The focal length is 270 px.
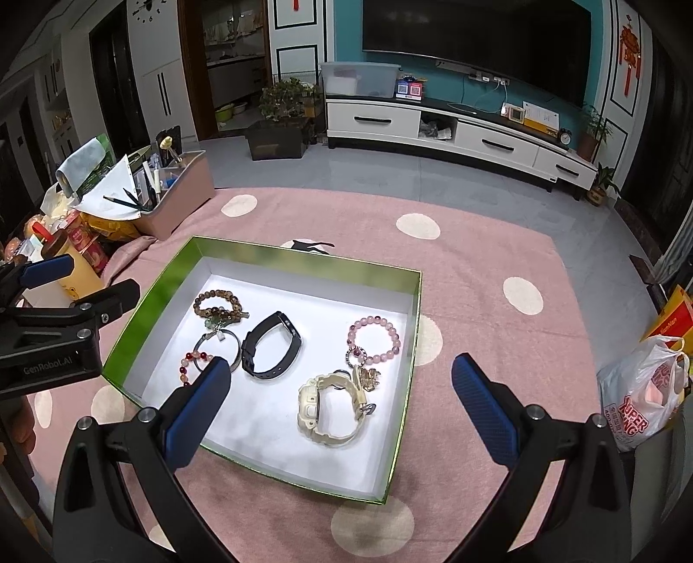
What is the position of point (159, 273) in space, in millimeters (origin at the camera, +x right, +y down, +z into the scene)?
(-295, -12, 355)

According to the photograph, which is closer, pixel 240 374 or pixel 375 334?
pixel 240 374

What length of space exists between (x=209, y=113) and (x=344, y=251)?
108.41 inches

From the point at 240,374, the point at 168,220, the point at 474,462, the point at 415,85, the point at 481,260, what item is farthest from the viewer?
the point at 415,85

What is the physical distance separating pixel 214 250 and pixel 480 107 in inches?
79.59

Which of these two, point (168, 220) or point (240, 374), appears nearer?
point (240, 374)

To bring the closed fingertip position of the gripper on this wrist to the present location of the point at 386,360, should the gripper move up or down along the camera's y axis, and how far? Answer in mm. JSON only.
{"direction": "down", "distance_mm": 45}

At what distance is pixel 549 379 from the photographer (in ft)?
0.768

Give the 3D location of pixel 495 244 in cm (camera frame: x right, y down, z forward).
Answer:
(25.3, -6.0, 38.9)

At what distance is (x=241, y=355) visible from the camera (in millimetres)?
255

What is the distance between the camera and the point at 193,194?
0.444 metres

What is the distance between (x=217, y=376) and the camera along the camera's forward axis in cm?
9.3

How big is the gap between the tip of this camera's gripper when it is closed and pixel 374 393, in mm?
138

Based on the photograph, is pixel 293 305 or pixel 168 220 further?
pixel 168 220

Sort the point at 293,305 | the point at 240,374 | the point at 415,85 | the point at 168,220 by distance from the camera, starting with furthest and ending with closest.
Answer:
the point at 415,85
the point at 168,220
the point at 293,305
the point at 240,374

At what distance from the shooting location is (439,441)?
20.8cm

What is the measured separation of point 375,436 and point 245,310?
0.206 metres

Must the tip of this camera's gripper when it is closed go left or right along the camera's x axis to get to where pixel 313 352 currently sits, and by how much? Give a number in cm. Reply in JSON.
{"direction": "left", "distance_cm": 3.2}

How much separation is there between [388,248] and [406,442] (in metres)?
0.261

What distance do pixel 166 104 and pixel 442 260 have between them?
2.997 meters

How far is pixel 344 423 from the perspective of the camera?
224mm

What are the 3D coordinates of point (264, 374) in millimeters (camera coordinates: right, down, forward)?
(-75, 90, 239)

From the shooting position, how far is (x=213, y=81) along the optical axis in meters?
2.047

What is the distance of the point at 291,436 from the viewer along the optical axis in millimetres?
215

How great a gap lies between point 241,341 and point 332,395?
0.391 ft

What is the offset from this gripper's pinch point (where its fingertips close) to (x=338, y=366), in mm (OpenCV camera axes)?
(-6, 51, 134)

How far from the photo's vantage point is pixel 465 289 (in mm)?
329
